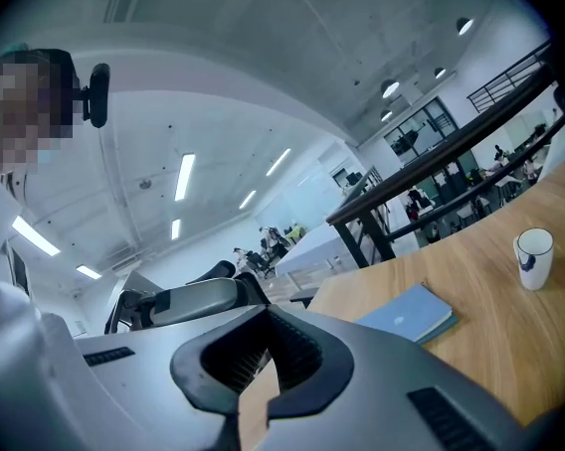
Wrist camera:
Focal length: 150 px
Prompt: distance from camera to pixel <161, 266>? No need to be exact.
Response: 155 in

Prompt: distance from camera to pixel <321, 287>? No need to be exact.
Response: 28 in

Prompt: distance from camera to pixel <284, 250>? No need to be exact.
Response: 169 in

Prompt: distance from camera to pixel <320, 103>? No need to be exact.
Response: 120 in

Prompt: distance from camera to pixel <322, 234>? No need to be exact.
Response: 67 in

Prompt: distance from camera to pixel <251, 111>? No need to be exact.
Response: 114 in

